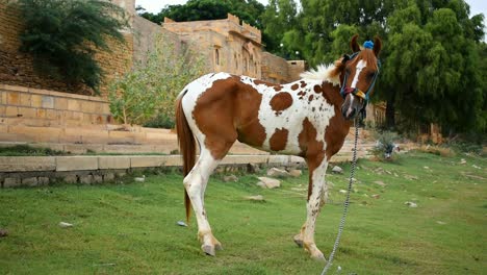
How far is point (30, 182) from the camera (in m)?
7.074
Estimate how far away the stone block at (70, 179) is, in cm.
762.3
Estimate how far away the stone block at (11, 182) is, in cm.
689.3
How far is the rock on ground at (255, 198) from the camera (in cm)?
889.8
